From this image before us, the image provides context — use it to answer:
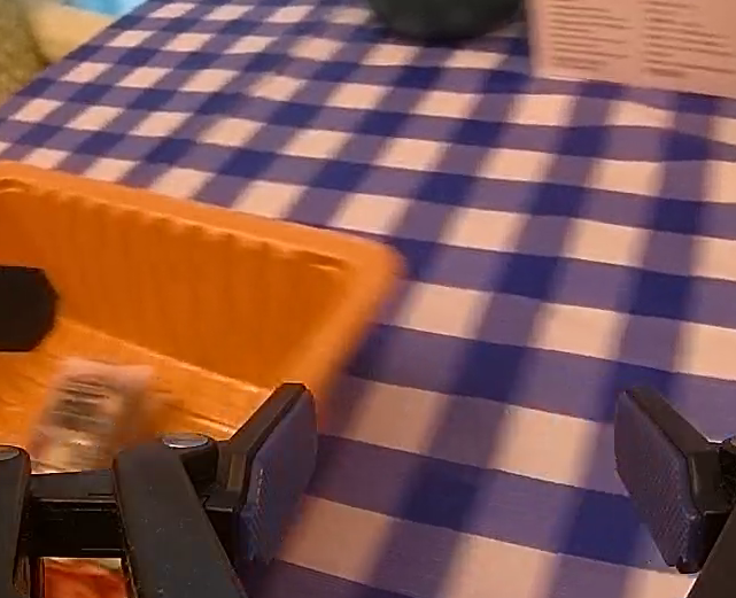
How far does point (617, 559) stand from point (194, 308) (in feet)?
0.595

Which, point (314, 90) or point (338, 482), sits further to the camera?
point (314, 90)

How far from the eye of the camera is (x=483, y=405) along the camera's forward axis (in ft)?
1.016

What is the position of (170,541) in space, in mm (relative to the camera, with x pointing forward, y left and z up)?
(78, 19, -23)

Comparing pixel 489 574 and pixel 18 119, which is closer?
pixel 489 574

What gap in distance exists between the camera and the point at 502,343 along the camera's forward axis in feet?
1.084

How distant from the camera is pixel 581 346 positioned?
0.322 metres

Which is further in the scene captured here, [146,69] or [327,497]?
[146,69]

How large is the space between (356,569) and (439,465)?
0.048 m

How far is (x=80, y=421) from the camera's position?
302 millimetres

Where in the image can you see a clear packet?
[88, 402]

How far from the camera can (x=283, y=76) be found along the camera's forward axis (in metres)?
0.527

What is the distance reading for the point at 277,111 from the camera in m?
0.493

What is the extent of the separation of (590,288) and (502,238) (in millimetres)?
51

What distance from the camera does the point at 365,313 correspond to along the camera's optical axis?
267 mm

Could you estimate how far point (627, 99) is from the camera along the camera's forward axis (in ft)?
1.473

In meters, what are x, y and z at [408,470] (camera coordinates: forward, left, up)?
(0.295, -0.013, -0.059)

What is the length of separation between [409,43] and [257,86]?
0.337 ft
